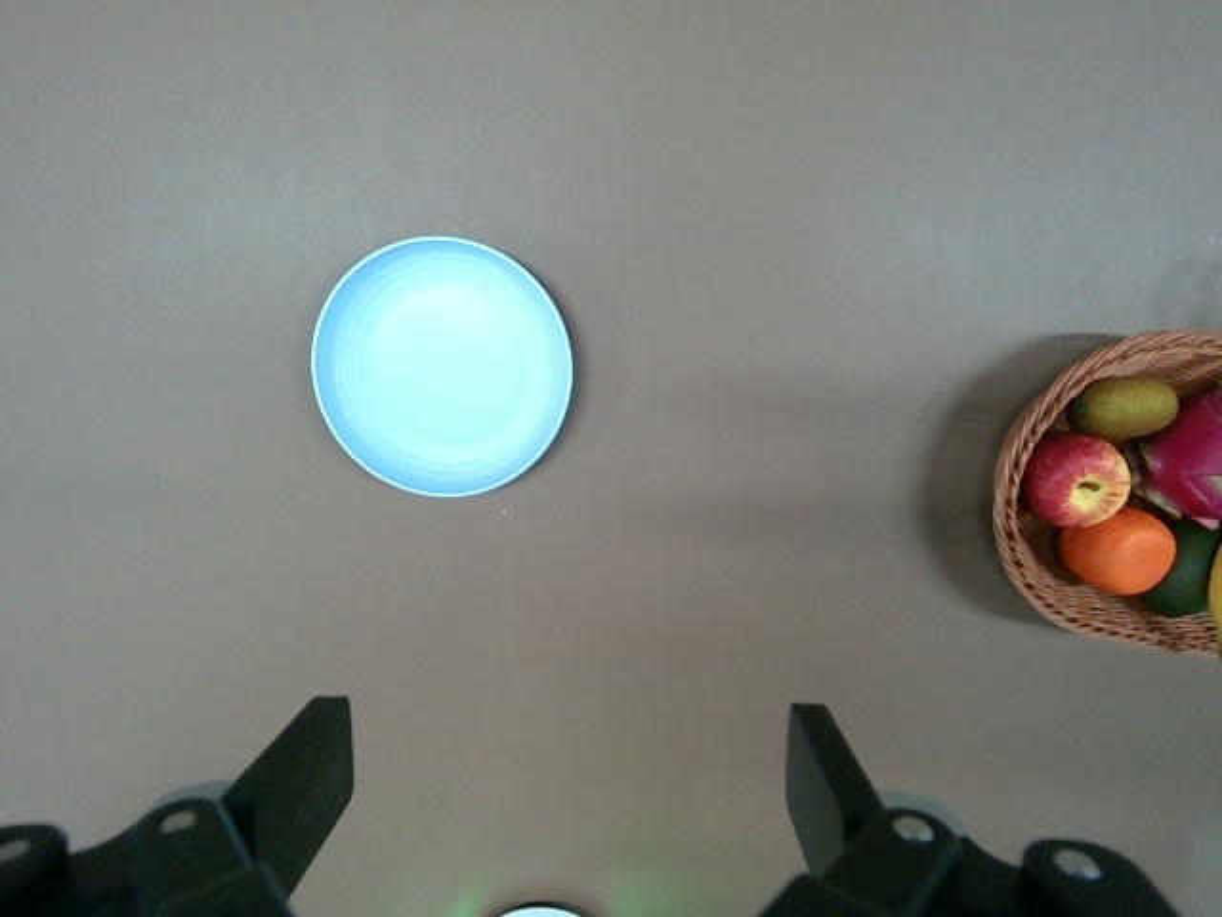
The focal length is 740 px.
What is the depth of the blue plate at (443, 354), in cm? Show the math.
True span: about 19.9 cm
Edges: (312, 366), (571, 366)
Span in pixels = 571 - 312 = 259 px
Distance = focal length * true span / span in pixels = 740 * 19.9 / 259 = 56.9 cm
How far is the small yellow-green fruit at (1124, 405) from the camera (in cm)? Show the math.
True span: about 4.7 cm
Edges: (1124, 377), (1124, 440)
Span in pixels = 440 - 377 = 63 px
Distance = focal length * true span / span in pixels = 740 * 4.7 / 63 = 55.2 cm
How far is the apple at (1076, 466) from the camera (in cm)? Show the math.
True span: about 6.8 cm
Edges: (1076, 434), (1076, 526)
Span in pixels = 526 - 434 = 92 px
Distance = focal length * true span / span in pixels = 740 * 6.8 / 92 = 54.7 cm
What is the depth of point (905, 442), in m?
0.609
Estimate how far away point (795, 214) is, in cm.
56.9
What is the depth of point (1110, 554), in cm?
55.3
